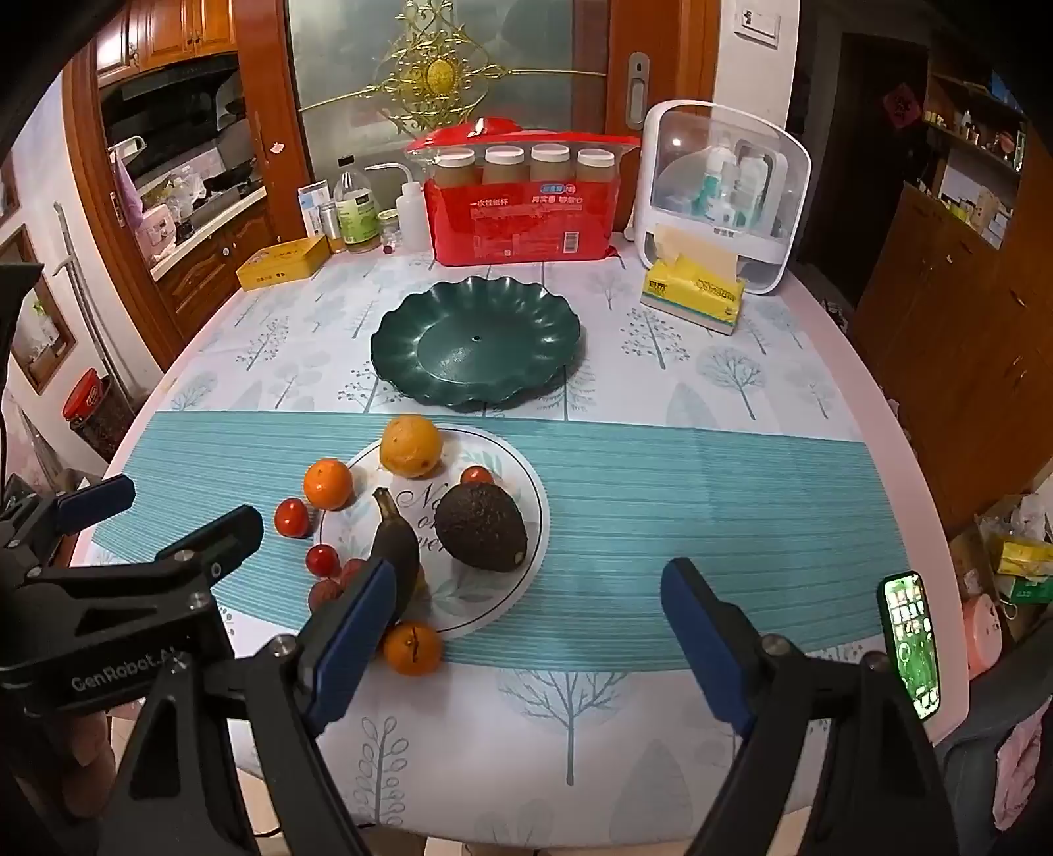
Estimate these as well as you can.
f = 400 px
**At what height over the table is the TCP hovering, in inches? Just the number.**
6.6

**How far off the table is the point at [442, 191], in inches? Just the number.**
5.5

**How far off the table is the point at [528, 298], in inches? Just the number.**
0.7

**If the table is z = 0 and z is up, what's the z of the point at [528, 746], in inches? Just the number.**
0.0

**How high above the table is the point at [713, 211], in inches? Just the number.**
5.0

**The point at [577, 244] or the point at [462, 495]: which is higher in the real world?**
point at [462, 495]

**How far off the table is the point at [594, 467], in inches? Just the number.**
0.0

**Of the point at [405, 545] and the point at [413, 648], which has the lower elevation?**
point at [413, 648]

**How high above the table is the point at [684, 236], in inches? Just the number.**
3.6

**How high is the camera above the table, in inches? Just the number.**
11.5

